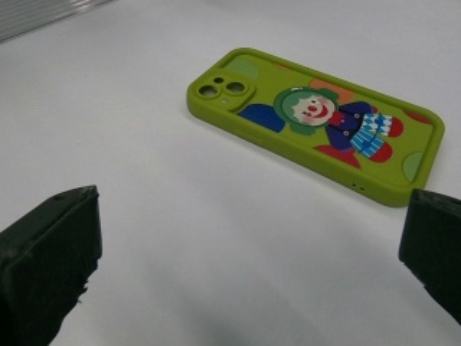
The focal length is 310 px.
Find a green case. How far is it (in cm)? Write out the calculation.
Position in the image: (357, 134)
Edges: (195, 81), (431, 166)
Apparent size = sqrt((431 - 195)^2 + (166 - 81)^2) = 251 px
Real size: about 15.0 cm
Depth = focal length * real size / apparent size = 310 * 15.0 / 251 = 18.5 cm
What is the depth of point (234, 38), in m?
0.275
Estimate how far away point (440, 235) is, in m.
0.076
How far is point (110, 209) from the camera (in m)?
0.169
